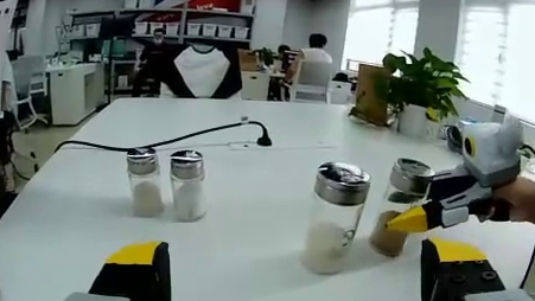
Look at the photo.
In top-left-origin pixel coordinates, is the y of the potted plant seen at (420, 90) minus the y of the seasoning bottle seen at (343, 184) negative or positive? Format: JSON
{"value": "negative"}
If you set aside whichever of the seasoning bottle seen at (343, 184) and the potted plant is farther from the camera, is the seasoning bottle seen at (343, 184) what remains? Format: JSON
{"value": "yes"}
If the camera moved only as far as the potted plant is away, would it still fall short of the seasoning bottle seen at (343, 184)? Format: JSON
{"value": "no"}
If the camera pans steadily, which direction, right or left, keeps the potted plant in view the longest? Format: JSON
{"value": "right"}
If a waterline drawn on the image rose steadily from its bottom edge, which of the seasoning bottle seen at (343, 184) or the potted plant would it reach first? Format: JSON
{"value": "the seasoning bottle"}
